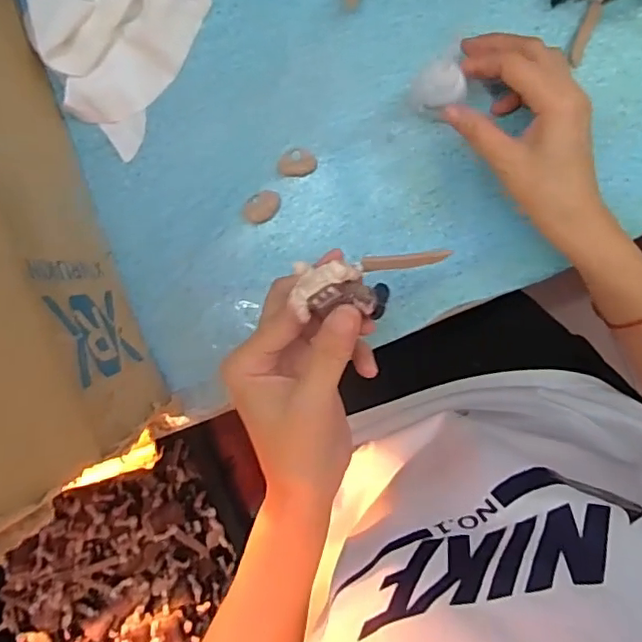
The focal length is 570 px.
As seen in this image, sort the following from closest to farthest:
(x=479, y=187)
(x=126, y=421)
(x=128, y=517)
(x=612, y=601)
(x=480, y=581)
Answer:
(x=612, y=601)
(x=480, y=581)
(x=126, y=421)
(x=479, y=187)
(x=128, y=517)

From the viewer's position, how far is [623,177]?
1.184ft

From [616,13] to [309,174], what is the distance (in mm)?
229

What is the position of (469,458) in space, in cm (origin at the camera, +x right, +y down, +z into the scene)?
(10.4, 9.5, 39.8)

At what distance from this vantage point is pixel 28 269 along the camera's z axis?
28.5 centimetres

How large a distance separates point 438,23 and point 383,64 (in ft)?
0.147

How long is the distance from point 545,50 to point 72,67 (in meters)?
0.296

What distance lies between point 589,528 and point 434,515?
0.096 m

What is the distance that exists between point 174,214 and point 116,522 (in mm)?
388

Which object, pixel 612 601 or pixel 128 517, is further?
pixel 128 517

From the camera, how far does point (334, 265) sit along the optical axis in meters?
0.257

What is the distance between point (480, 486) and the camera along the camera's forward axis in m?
0.362

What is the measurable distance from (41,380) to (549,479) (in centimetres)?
27.9

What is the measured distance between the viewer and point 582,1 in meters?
0.349

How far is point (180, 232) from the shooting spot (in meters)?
0.390

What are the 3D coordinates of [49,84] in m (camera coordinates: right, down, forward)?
(-0.183, -0.160, 0.389)

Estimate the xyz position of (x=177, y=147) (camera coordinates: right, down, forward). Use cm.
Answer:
(-9.7, -11.9, 38.9)

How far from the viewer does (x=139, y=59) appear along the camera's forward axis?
377 mm

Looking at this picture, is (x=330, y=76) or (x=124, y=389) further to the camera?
(x=330, y=76)

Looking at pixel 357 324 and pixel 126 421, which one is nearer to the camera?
pixel 357 324

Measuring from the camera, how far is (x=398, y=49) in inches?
14.36

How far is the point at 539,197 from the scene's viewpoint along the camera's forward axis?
0.315 metres

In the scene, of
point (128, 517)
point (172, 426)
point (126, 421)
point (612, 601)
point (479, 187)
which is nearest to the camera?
point (612, 601)
